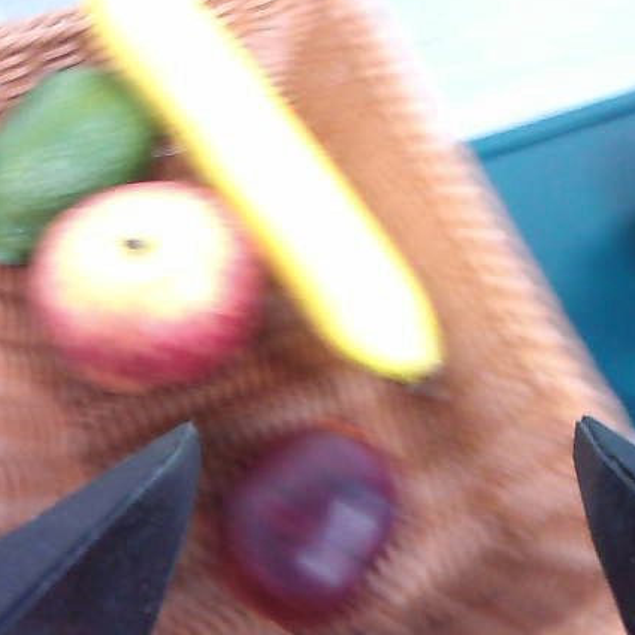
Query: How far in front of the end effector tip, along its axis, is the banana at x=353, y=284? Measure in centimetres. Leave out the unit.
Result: 12.5
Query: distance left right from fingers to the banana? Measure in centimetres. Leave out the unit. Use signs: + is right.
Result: -1.4
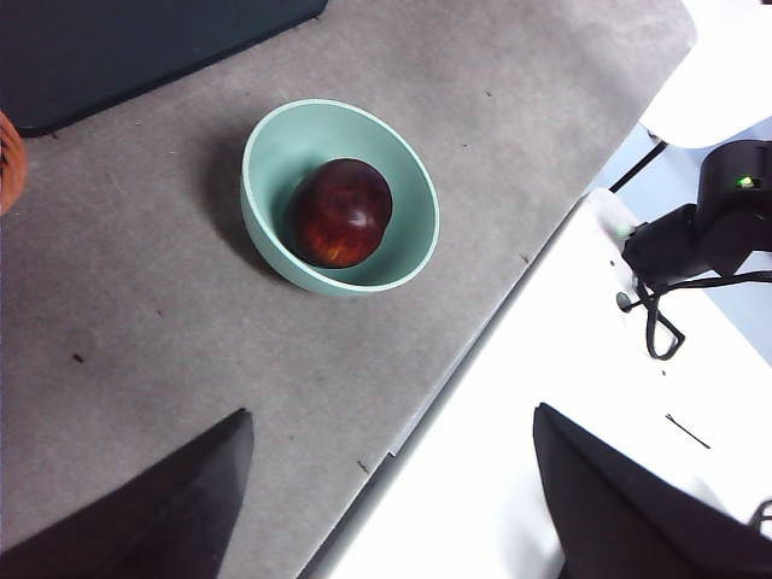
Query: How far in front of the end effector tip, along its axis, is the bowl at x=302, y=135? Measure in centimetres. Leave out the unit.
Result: 24.4
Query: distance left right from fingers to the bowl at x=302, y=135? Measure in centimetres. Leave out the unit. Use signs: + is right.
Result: -5.8
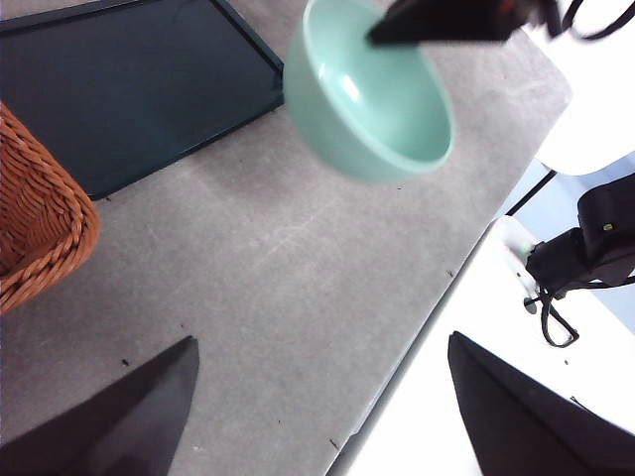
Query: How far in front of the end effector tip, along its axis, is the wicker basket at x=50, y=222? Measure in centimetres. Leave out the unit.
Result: 14.7
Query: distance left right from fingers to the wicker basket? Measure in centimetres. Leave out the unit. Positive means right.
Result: -16.2
